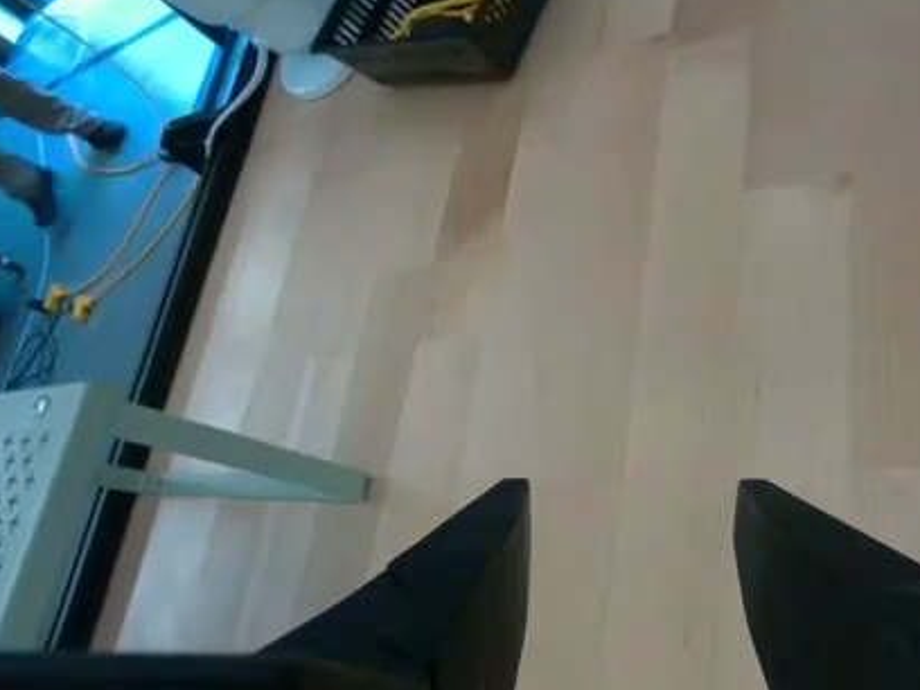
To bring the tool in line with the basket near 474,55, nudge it left.
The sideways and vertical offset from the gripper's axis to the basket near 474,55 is 2.6 inches to the left and 3.7 inches up.
